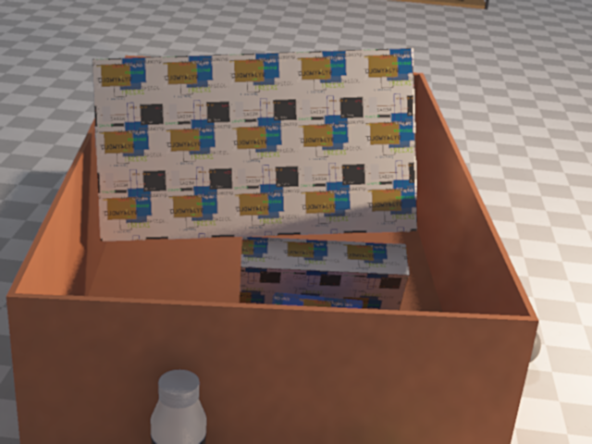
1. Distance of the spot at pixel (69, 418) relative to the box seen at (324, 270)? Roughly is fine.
29 cm
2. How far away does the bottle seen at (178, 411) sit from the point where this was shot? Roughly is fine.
67 cm
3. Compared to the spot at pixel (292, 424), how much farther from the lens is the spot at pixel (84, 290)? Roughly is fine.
23 cm
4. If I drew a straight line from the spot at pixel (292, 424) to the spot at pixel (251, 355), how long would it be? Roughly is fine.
8 cm
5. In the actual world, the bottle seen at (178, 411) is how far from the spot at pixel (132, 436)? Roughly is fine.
8 cm
